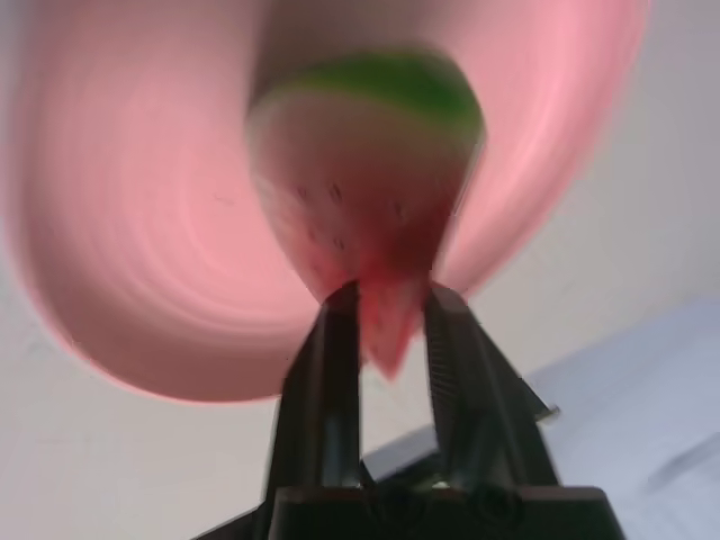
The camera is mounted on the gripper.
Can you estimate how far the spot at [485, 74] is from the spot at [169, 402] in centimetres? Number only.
18.1
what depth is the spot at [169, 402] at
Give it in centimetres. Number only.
19.4
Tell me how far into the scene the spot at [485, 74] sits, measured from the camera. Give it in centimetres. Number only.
14.1
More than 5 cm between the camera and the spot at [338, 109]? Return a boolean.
True
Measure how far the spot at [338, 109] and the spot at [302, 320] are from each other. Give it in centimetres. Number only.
9.5
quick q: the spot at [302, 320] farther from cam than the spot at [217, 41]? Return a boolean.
True
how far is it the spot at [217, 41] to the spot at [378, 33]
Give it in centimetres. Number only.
4.0
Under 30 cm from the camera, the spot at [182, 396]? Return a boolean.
True
